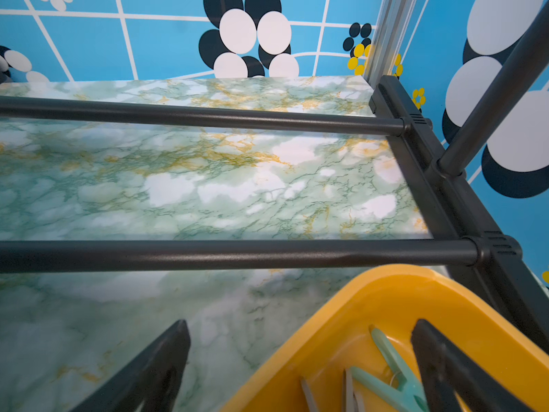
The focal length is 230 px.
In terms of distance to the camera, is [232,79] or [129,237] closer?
[129,237]

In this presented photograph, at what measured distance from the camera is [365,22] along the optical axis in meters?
0.385

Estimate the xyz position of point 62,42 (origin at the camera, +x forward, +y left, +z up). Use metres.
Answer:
(0.345, 0.293, 0.212)

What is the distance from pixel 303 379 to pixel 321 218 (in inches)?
4.91

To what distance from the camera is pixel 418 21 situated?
34.7cm

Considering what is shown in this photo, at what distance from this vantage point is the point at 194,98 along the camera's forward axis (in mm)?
346

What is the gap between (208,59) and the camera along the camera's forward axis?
390 mm

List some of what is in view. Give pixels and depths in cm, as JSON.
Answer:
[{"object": "yellow bin", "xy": [398, 288], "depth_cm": 12.6}, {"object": "pale green clothespin", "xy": [394, 371], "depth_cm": 14.0}]

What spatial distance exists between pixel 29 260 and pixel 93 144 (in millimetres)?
162

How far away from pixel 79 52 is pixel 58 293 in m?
0.345

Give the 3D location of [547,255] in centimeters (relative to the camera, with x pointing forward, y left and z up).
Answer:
(22.1, -29.4, -5.0)

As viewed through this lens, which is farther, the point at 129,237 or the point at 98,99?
the point at 98,99

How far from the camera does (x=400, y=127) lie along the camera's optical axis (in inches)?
10.47

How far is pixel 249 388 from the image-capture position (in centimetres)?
9.0

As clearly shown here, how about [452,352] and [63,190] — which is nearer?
[452,352]

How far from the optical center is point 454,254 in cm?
16.3

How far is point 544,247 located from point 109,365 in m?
0.400

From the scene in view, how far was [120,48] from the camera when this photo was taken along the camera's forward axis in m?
0.360
